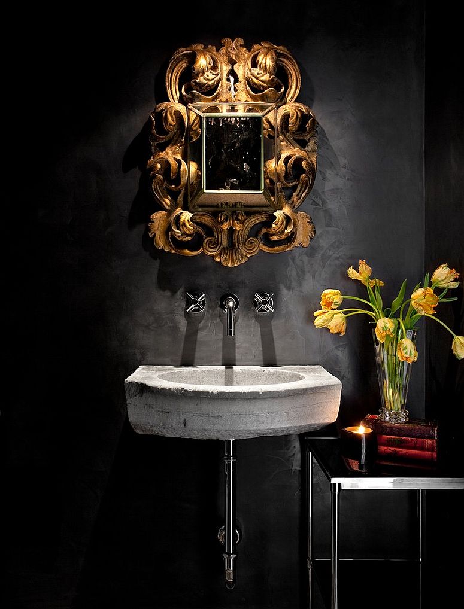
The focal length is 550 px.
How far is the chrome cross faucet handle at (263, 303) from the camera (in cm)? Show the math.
Edges: (263, 291), (263, 314)
Physical size ≈ 7.7 cm
Size in the image = 314 − 291 = 23 px
Distance = focal length × physical size / size in the image = 550 × 7.7 / 23 = 184.1 cm
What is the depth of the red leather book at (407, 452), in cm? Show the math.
Edges: (377, 450), (436, 457)
Physical size ≈ 15.8 cm
Size in the image = √((436 − 377)² + (457 − 450)²) = 59 px
Distance = focal length × physical size / size in the image = 550 × 15.8 / 59 = 147.3 cm
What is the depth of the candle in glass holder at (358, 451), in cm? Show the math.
Edges: (357, 424), (360, 472)
Physical size ≈ 13.0 cm
Size in the image = √((360 − 357)² + (472 − 424)²) = 48 px
Distance = focal length × physical size / size in the image = 550 × 13.0 / 48 = 149.0 cm
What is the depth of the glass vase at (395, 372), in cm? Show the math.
Edges: (394, 338), (401, 423)
Physical size ≈ 25.0 cm
Size in the image = √((401 − 394)² + (423 − 338)²) = 85 px
Distance = focal length × physical size / size in the image = 550 × 25.0 / 85 = 161.8 cm
